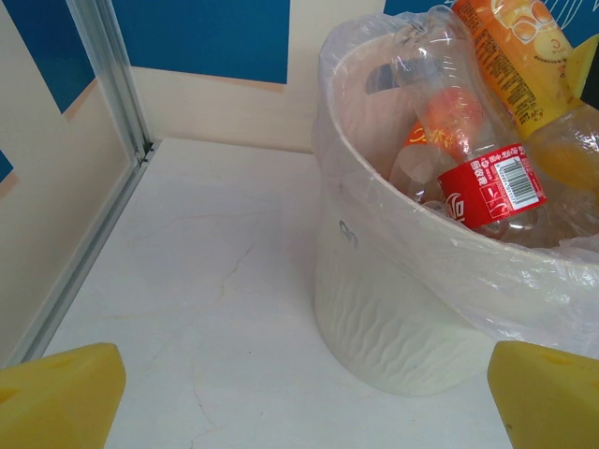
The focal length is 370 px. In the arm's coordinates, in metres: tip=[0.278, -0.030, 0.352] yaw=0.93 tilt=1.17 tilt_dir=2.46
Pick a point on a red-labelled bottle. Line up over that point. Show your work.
Red-labelled bottle: at (491, 187)
Spot straight below the gripper: below the image
Gap right in the image ≈ 0.133 m
Gap up in the image ≈ 0.146 m
Image right, in the arm's axes = (cos(yaw), sin(yaw)) = (cos(0.93), sin(0.93)) = (0.598, 0.802)
Image up, in the arm's axes = (-sin(yaw), cos(yaw)) = (-0.802, 0.598)
Move = gap right × image right + gap up × image up = 0.133 × (0.598, 0.802) + 0.146 × (-0.802, 0.598) = (-0.038, 0.194) m
Goal = tip + move = (0.278, -0.030) + (-0.038, 0.194) = (0.240, 0.164) m
Distance to move = √((-0.038)² + 0.194²) = 0.198 m
Lined up before the move (within 0.02 m)? 0.198 ≥ 0.02, so no
